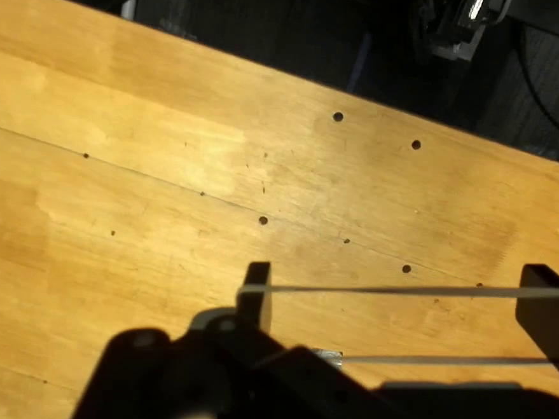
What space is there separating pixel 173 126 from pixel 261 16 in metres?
0.93

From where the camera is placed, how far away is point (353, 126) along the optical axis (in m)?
0.45

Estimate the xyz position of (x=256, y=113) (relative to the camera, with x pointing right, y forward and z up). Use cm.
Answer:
(-2.2, 45.5, 9.3)

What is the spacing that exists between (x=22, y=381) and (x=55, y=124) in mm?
344

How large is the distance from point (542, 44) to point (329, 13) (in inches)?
22.32

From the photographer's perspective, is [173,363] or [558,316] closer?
[173,363]

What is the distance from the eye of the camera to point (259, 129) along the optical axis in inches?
18.12

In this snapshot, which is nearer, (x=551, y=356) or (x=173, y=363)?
(x=173, y=363)

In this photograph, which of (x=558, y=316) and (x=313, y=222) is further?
(x=313, y=222)

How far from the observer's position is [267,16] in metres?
1.28

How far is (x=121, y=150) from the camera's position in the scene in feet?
1.61

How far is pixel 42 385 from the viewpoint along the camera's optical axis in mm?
610

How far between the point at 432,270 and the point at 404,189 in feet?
0.31

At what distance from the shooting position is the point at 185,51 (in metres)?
0.45

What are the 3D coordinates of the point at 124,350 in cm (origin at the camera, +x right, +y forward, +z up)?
(-3.4, 10.6, -3.1)

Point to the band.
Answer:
(426,293)

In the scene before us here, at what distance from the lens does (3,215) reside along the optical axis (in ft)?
1.76

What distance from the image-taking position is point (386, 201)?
46.3 cm
